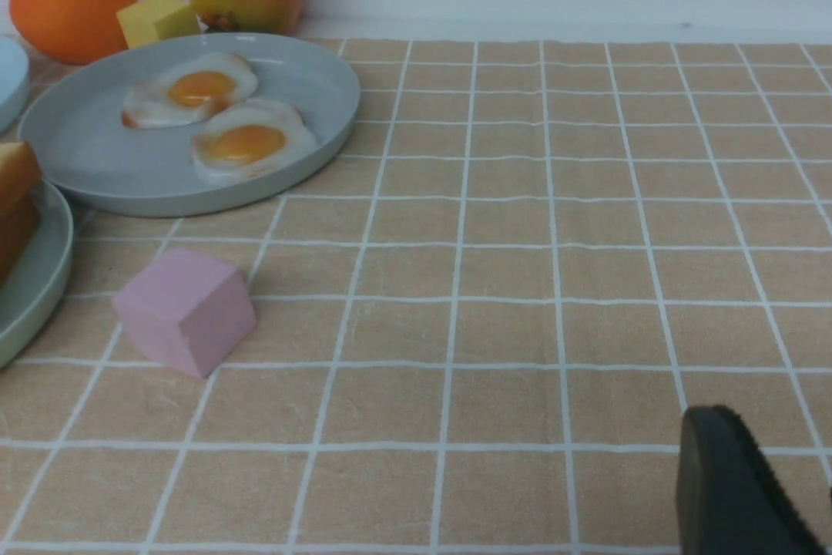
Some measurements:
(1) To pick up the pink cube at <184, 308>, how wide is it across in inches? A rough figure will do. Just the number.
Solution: 2
